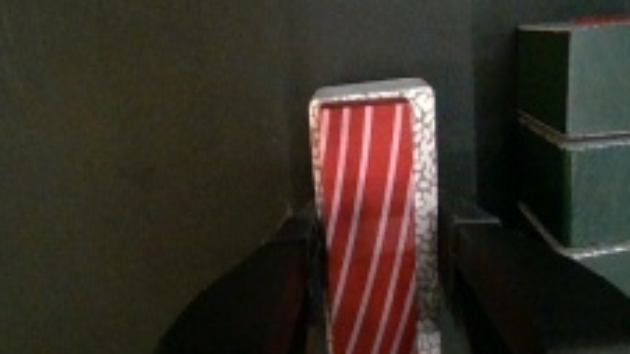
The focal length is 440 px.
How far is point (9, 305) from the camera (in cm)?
15.0
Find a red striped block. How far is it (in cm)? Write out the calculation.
Location: (366, 149)
Opposite edges: (331, 266), (415, 263)
Size in pixels = √((415 - 331)² + (266 - 263)²) = 84 px
True size ≈ 2.3 cm
Depth = focal length × true size / size in pixels = 440 × 2.3 / 84 = 12.0 cm
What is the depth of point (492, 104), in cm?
14.5
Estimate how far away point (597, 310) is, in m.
0.077
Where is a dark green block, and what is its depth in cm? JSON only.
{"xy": [578, 79], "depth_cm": 11.1}
